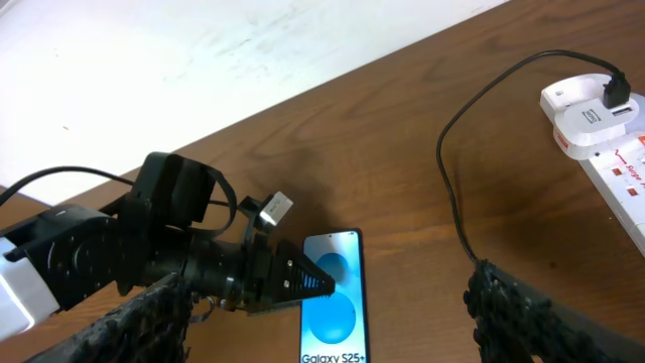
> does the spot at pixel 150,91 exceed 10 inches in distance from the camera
Yes
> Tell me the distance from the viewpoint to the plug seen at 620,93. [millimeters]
284 millimeters
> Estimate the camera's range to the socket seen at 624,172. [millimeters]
296 millimeters
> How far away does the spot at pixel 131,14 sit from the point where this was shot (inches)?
19.2 inches
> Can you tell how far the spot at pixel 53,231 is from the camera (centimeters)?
22.9 centimeters
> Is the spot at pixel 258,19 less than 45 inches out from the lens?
Yes
